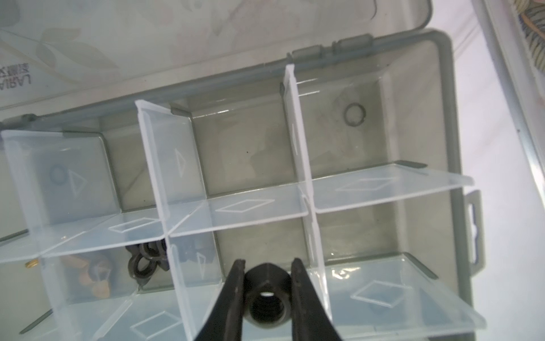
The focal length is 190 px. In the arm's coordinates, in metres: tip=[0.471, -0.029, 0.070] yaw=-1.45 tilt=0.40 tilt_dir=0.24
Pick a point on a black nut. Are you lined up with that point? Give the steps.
Black nut: pixel (267, 281)
Where the gripper would land: (268, 273)
Error right in the image ≈ 0.000 m
Error up in the image ≈ 0.004 m
Image right, in the arm's axes = (cos(yaw), sin(yaw)) = (cos(-1.45), sin(-1.45)) = (0.121, -0.993)
Image up, in the arm's axes = (-sin(yaw), cos(yaw)) = (0.993, 0.121)
Move = error right × image right + error up × image up = 0.000 × (0.121, -0.993) + 0.004 × (0.993, 0.121) = (0.004, 0.000) m
New position = tip + move = (0.471, -0.029) + (0.004, 0.000) = (0.475, -0.029) m
Length of the move = √(0.004² + 0.000²) = 0.004 m
Lined up (within 0.02 m)? 0.004 < 0.02, so yes
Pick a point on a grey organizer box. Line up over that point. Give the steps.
Grey organizer box: pixel (256, 173)
Where the gripper would land: (268, 273)
Error right in the image ≈ -0.012 m
Error up in the image ≈ 0.041 m
Image right, in the arm's axes = (cos(yaw), sin(yaw)) = (cos(-1.45), sin(-1.45)) = (0.121, -0.993)
Image up, in the arm's axes = (-sin(yaw), cos(yaw)) = (0.993, 0.121)
Move = error right × image right + error up × image up = -0.012 × (0.121, -0.993) + 0.041 × (0.993, 0.121) = (0.039, 0.017) m
New position = tip + move = (0.471, -0.029) + (0.039, 0.017) = (0.510, -0.012) m
Length of the move = √(0.039² + 0.017²) = 0.043 m
Lined up already (within 0.02 m)? 0.043 ≥ 0.02, so no
